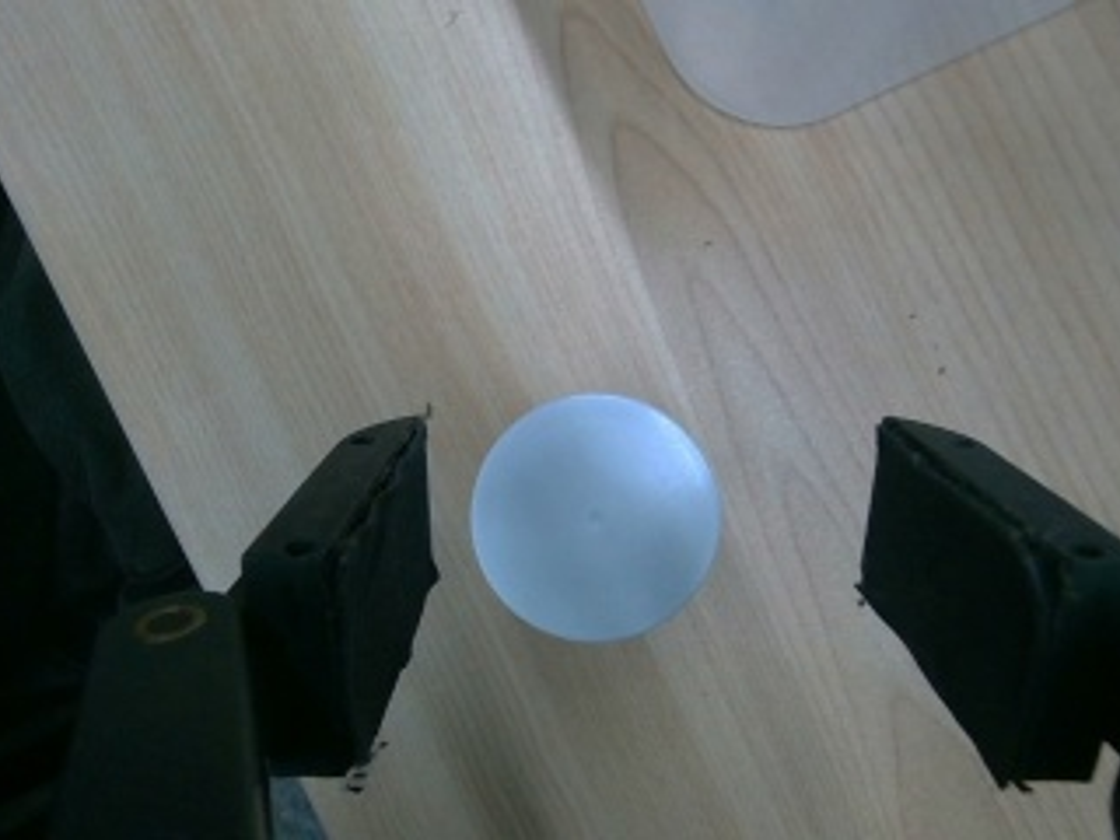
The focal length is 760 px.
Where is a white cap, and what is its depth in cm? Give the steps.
Location: (596, 509)
Edge pixels: (474, 518), (719, 518)
Apparent size = 719 - 474 = 245 px
Actual size: about 4.0 cm
Depth = focal length * actual size / apparent size = 760 * 4.0 / 245 = 12.4 cm
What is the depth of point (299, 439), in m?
0.173
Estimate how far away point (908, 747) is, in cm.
17.4
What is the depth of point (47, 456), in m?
0.247
